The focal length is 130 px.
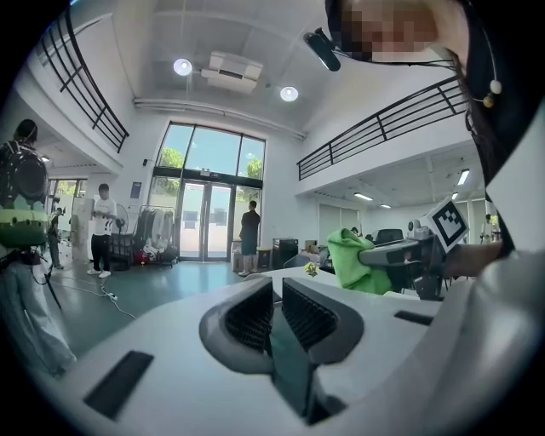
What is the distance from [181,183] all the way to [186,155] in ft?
2.93

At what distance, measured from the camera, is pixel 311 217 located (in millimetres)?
4742

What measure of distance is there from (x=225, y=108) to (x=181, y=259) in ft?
15.05

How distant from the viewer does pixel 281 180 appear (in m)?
4.26

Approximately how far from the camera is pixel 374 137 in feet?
6.96

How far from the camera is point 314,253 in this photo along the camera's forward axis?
4253 millimetres

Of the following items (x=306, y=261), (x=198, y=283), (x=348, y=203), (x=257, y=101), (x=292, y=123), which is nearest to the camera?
(x=306, y=261)

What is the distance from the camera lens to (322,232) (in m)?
4.98

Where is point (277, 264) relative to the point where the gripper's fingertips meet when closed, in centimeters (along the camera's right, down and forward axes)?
(6.9, 123.4, 317.7)

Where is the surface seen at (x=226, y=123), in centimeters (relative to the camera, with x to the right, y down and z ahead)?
(-152.1, -297.3, 347.2)

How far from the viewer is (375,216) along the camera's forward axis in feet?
18.65

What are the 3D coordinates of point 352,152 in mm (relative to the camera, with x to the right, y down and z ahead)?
(1939, -1585, 2685)

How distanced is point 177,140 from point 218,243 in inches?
134.30

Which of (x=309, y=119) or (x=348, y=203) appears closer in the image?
(x=309, y=119)

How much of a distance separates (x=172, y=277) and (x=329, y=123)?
223.06 inches

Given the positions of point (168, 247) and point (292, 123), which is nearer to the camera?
point (168, 247)

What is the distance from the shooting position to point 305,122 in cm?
415.7

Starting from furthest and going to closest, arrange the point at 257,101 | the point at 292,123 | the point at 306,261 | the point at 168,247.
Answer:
the point at 292,123 → the point at 257,101 → the point at 168,247 → the point at 306,261

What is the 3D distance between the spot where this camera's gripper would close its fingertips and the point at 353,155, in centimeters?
330.0

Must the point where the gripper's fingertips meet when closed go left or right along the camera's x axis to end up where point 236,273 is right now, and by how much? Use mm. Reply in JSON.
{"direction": "left", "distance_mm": 895}

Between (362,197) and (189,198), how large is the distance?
5.38 metres

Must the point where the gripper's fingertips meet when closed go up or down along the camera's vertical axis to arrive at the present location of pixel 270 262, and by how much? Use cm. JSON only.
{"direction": "down", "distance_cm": 125.8}

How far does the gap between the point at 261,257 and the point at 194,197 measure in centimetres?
256.7

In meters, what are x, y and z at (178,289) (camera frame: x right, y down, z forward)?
(-1.617, 1.235, 1.697)

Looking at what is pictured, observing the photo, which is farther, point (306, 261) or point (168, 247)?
point (168, 247)

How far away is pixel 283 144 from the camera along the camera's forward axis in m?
4.36

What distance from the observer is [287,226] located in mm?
4244
